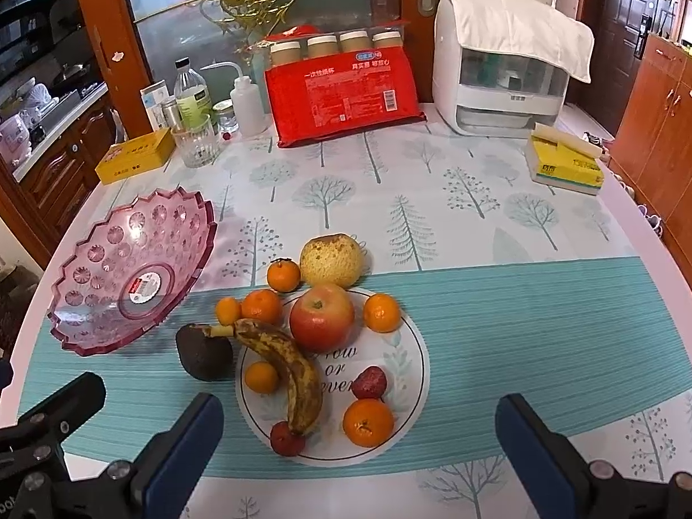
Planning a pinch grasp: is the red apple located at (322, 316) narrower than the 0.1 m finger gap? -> Yes
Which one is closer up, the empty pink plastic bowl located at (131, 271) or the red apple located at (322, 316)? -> red apple
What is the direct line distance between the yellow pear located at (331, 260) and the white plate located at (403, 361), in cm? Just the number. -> 13.2
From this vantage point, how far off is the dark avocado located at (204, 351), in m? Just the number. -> 0.310
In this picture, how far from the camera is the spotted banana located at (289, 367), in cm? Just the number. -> 32.2
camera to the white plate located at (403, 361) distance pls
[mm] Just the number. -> 354
